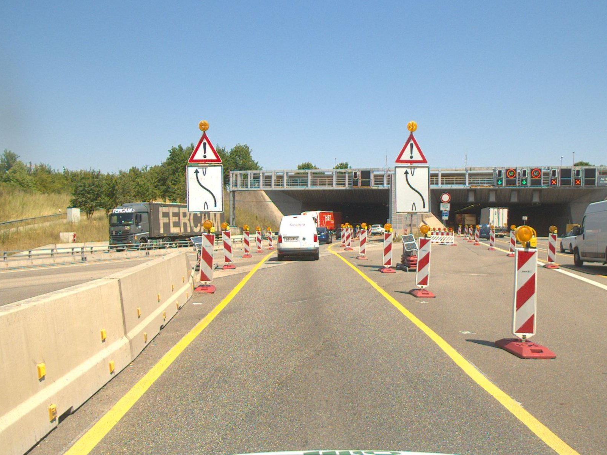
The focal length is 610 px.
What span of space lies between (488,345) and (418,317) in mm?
2491

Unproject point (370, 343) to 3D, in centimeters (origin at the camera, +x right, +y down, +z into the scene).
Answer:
(89, 148, 817)

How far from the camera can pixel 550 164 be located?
256 feet

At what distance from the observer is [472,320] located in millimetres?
10286

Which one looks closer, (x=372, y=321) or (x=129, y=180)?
(x=372, y=321)

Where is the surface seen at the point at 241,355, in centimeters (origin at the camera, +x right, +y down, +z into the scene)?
(-74, 146, 738)

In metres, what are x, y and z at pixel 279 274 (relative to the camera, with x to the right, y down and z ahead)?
(-0.76, 1.38, 18.92)

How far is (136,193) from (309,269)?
206 ft

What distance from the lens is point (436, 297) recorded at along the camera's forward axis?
1349 cm

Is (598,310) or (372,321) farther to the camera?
(598,310)

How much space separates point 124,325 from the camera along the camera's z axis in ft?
21.9

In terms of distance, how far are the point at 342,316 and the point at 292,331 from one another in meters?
1.75

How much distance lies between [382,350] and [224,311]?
403 centimetres

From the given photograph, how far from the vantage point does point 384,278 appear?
18.0 metres

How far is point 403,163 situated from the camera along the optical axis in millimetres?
21480

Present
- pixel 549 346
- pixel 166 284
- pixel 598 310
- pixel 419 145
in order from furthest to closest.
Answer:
pixel 419 145, pixel 598 310, pixel 166 284, pixel 549 346

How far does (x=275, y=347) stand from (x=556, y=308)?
660 centimetres

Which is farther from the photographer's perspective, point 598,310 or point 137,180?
point 137,180

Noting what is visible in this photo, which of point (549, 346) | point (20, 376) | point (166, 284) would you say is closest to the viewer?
point (20, 376)

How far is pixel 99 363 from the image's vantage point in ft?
18.7

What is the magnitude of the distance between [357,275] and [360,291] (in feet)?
14.7

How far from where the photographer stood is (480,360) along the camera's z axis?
7.11 m

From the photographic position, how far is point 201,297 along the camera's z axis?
12.9m
